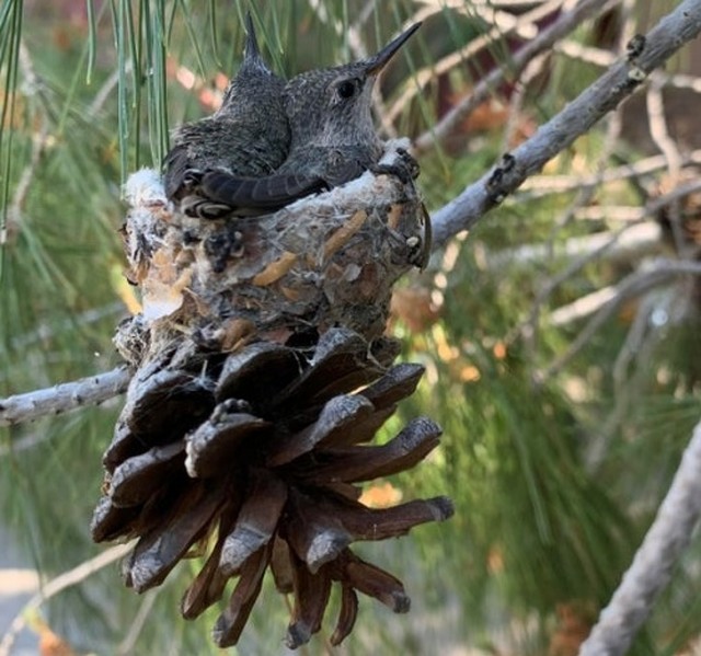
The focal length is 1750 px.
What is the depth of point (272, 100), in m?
0.296
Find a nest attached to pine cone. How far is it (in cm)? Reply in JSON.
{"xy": [266, 401], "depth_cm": 24.5}
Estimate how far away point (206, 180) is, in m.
0.248
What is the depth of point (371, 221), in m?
0.270
